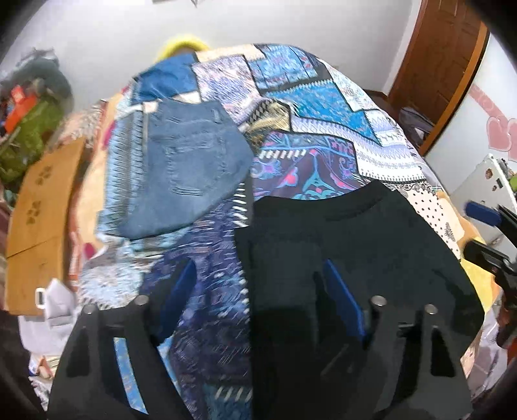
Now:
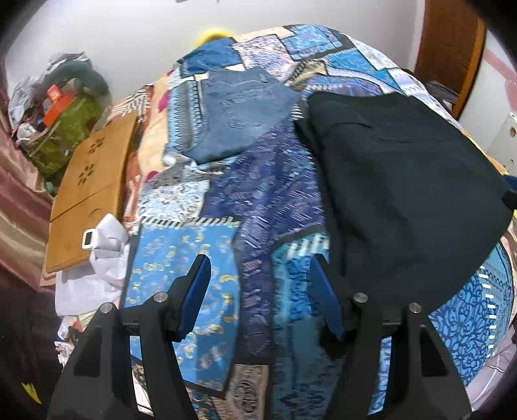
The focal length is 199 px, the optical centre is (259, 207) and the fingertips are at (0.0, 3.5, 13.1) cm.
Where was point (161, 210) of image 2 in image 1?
[100, 293]
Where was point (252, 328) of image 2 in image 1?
out of view
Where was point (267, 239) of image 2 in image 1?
[198, 362]
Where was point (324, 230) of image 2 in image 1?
[248, 384]
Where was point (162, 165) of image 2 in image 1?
[95, 240]
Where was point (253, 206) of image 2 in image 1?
[184, 325]
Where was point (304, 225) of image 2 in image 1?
[230, 376]
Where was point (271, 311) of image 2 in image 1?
out of view
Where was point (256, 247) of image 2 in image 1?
[190, 364]
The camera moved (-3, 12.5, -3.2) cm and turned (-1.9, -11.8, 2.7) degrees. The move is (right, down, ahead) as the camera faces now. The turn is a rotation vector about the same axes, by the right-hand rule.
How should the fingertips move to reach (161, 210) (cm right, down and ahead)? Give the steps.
Same point in image 1: (100, 293)
Lens distortion: too large to triangulate
Depth ≈ 28.2 cm
Right of the camera ≈ -15.3 cm
Down from the camera ≈ 0.4 cm
Offset = (right, down, depth) - fingertips = (-15.3, 0.4, 28.2) - (0.0, 3.5, 13.1) = (-15.3, -3.1, 15.1) cm
Would the fingertips close on that exact spot? no
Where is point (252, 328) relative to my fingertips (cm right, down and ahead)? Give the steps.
Same point in image 1: out of view, so can't triangulate
Depth ≈ 14.4 cm
Right of the camera ≈ -0.6 cm
Down from the camera ≈ 10.1 cm
Offset = (right, down, depth) - fingertips = (-0.6, 10.1, 14.4) - (0.0, 3.5, 13.1) = (-0.6, 6.6, 1.3) cm
Would the fingertips close on that exact spot? no
